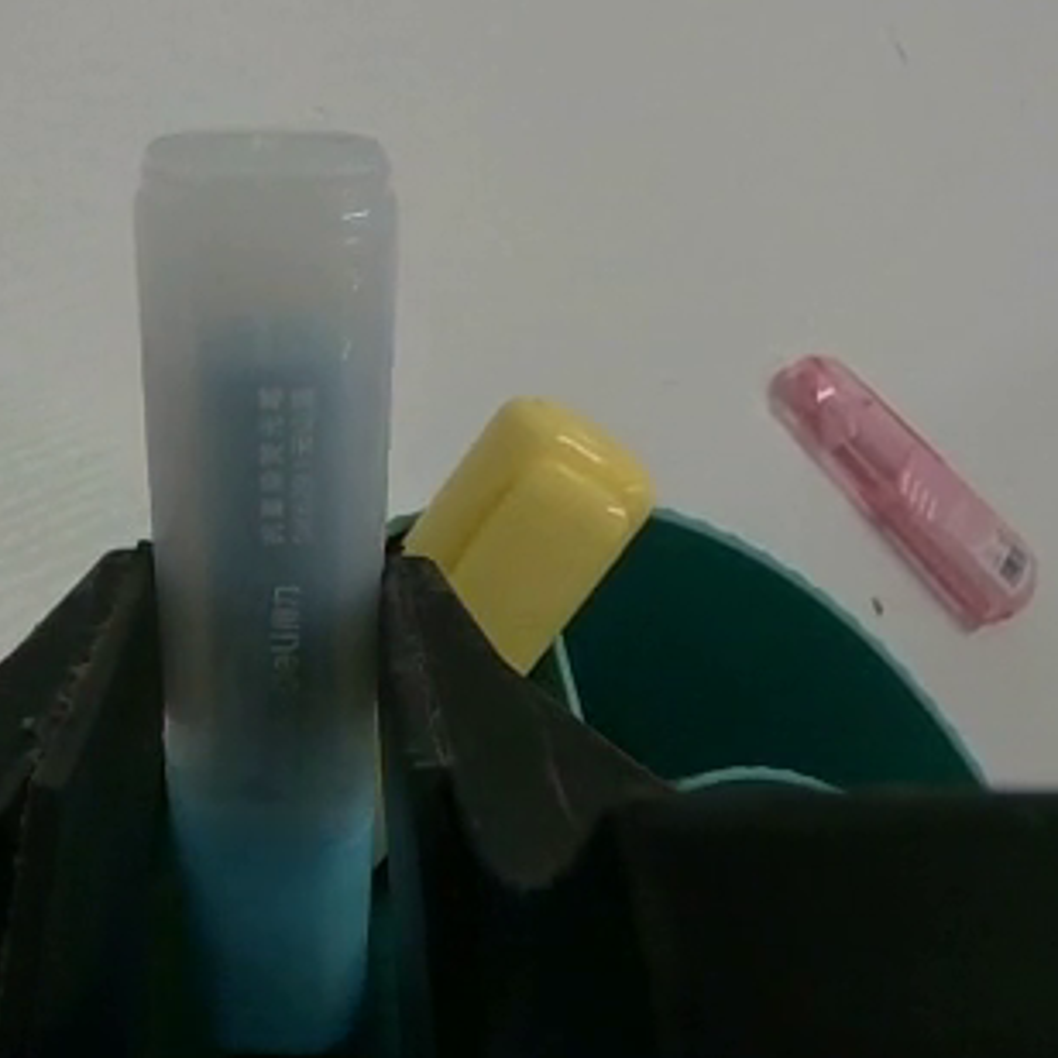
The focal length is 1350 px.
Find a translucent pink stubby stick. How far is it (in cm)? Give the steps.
Location: (963, 551)
Edges: (785, 368), (1019, 610)
Apparent span = √((1019 − 785)² + (610 − 368)²) = 337 px
Real span ≈ 8.6 cm
Depth = focal length × real span ÷ apparent span = 1350 × 8.6 ÷ 337 = 34.5 cm
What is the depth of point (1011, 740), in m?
0.341
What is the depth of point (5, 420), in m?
0.263
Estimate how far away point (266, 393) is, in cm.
12.4
